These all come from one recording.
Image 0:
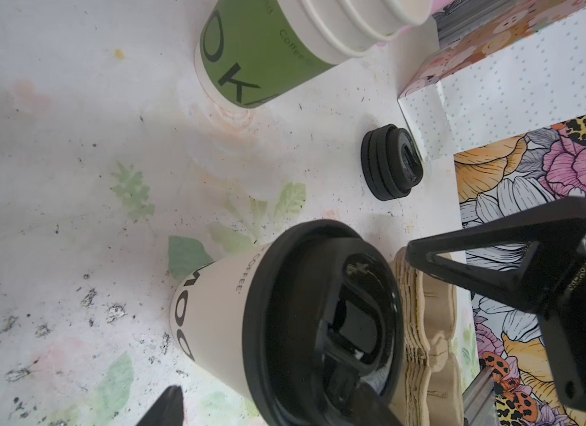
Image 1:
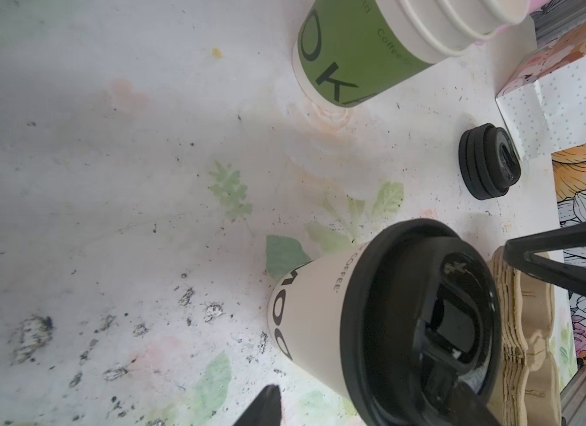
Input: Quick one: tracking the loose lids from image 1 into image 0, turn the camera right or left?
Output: Left.
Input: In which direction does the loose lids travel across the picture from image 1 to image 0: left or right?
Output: Left.
